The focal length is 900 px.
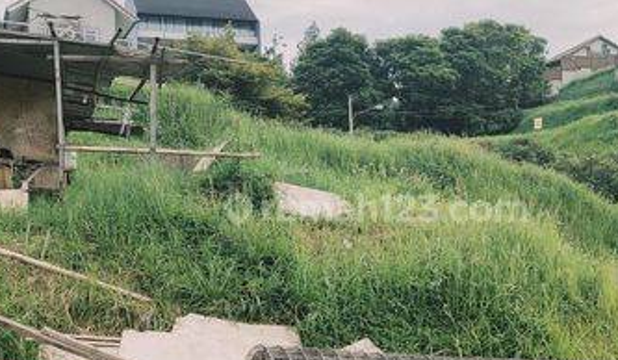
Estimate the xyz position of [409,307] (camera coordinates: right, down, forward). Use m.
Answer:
(0.97, 1.23, 8.60)

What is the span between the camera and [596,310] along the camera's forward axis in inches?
367

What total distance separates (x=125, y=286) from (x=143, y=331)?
2.35 feet

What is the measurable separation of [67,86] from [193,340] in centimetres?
938

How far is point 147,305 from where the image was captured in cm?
841

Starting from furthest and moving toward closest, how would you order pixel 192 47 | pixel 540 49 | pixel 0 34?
pixel 540 49 → pixel 192 47 → pixel 0 34

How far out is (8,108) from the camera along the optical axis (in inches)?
606

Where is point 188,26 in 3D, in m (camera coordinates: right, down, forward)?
(-7.68, -9.82, 58.90)

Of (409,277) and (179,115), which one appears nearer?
(409,277)

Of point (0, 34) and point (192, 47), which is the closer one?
point (0, 34)

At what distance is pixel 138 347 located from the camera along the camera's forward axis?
24.1ft

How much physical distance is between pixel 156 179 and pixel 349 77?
106 feet

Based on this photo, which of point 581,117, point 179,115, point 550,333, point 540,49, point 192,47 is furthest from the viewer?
point 540,49

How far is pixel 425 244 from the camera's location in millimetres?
9479

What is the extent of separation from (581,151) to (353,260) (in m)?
32.7

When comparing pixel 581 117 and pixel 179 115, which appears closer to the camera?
pixel 179 115

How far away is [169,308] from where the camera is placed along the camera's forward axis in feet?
28.0

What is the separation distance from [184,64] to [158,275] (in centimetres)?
583

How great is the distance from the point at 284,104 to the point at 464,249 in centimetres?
2428

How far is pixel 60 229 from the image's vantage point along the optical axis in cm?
962

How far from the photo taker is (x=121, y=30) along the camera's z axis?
43.2 ft

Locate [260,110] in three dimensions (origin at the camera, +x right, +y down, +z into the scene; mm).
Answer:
(-1668, -2440, 31965)

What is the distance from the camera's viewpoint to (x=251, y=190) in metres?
12.2
